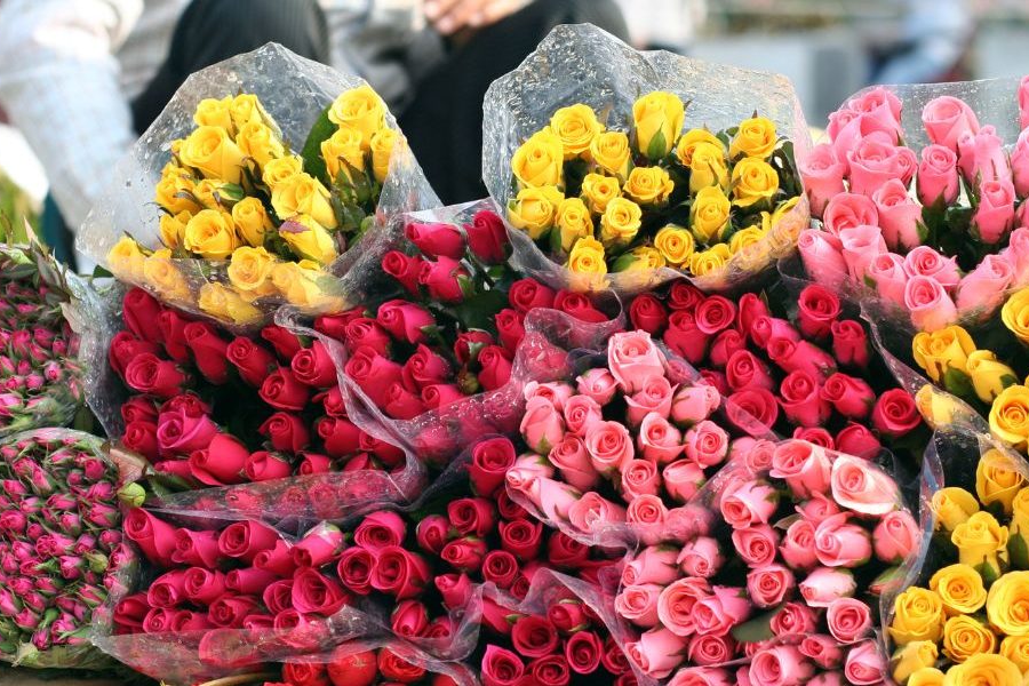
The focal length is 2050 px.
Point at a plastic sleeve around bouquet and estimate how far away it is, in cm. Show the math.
Pixel: (293, 122)
Opposite edges: (93, 210), (408, 146)
Span in the image = √((408 − 93)² + (210 − 146)²) = 321 px
Actual span ≈ 29.3 cm
Distance = focal length × actual span ÷ span in the image = 2050 × 29.3 ÷ 321 = 187.1 cm
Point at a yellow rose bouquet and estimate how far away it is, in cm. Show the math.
Pixel: (639, 166)
Opposite edges: (486, 133), (807, 210)
Span in the image = √((807 − 486)² + (210 − 133)²) = 330 px
Actual span ≈ 27.3 cm
Distance = focal length × actual span ÷ span in the image = 2050 × 27.3 ÷ 330 = 169.6 cm
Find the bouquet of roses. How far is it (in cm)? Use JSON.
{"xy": [965, 192], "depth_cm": 167.7}
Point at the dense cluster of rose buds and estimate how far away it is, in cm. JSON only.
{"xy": [29, 542], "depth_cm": 174.7}
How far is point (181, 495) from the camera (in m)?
1.71
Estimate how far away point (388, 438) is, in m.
1.65
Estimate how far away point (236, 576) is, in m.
1.67
